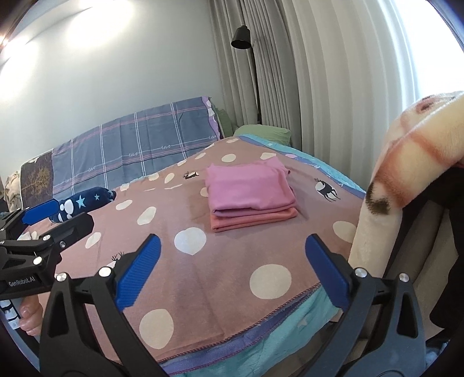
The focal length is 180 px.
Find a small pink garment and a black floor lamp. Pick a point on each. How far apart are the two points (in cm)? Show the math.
Small pink garment: at (257, 187), depth ~ 40.7 cm
Black floor lamp: at (242, 38), depth ~ 80.7 cm
Difference in the image plane ~ 88.3 cm
Depth difference = 80.7 - 40.7 = 40.0 cm
Total distance = sqrt(difference in the image plane**2 + depth difference**2) = sqrt(88.3**2 + 40.0**2) = 96.9 cm
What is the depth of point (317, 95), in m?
0.82
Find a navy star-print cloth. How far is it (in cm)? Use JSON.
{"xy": [87, 200], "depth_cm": 57.3}
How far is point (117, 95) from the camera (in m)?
1.15
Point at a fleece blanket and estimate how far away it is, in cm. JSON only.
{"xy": [211, 286], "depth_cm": 25.0}
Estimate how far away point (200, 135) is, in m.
1.31
